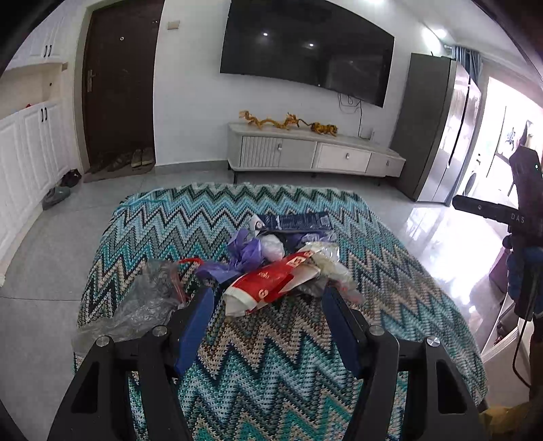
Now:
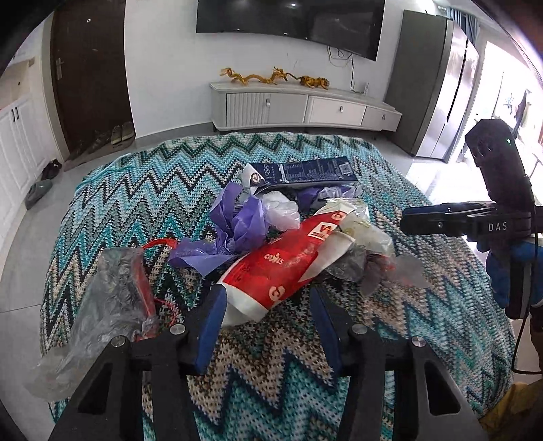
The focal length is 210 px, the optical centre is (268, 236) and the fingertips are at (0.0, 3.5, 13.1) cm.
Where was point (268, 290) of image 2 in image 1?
[258, 292]
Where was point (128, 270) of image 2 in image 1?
[166, 275]
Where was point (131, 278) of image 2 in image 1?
[169, 280]
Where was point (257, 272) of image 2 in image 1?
[253, 281]
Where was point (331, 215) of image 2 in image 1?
[303, 253]
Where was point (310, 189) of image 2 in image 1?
[296, 234]
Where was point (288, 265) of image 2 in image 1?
[271, 279]
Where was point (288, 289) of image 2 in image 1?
[271, 294]
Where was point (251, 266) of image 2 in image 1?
[250, 278]
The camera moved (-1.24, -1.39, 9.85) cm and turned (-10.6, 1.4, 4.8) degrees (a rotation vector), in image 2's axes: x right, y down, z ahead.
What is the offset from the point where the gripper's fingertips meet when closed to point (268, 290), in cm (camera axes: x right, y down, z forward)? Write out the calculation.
In image 1: (258, 292)
Lens distortion: small
With the camera's turn undone = (258, 292) rotated by (10.6, -1.4, -4.8) degrees = (256, 253)
Disparity in y = 253 - 290 = -37 px
Pixels from centre = 253 - 236 = 17 px
Depth = (focal length × move down - pixels from centre × move ahead) / disparity = (210 × (-1.39) - 17 × 9.85) / (-37) = (-291.9 - 167.45) / (-37) = -459.35 / (-37) = 12.4 cm
Right of the camera = (x - centre x) × depth / focal length = (268 - 268) × 12.4 / 210 = 0.0 cm
Down from the camera = (y - centre y) × depth / focal length = (290 - 236) × 12.4 / 210 = 3.2 cm
Offset = (right, down, depth) - fingertips = (0.0, 3.2, 12.4) - (0.0, 3.5, 13.1) = (0.0, -0.3, -0.7) cm
If I closed now, would that point be between the fingertips? yes
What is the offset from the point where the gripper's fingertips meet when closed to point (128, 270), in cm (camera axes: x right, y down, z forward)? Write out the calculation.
In image 1: (166, 275)
Lens distortion: too large to triangulate
Depth ≈ 15.6 cm
Right of the camera ≈ -12.6 cm
Down from the camera ≈ 3.1 cm
Offset = (right, down, depth) - fingertips = (-12.6, 3.1, 15.6) - (0.0, 3.5, 13.1) = (-12.6, -0.4, 2.5) cm
If I closed now, would that point be between the fingertips? no
